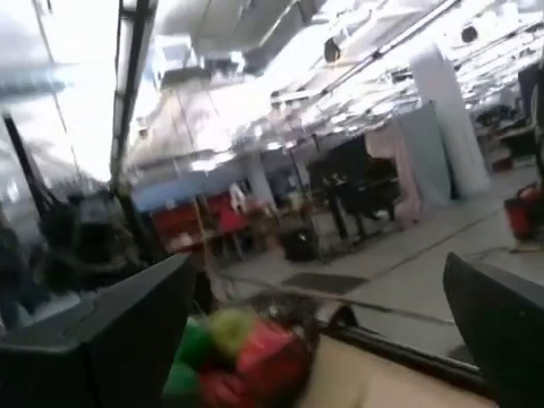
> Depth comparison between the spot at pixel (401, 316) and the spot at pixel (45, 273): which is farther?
The spot at pixel (401, 316).
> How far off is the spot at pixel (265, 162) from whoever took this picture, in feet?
Approximately 18.5 feet.
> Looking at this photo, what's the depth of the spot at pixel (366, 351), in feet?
Approximately 1.9 feet.
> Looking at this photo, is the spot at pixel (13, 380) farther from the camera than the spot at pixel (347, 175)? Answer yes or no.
No.
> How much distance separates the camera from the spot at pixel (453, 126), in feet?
Approximately 16.5 feet.
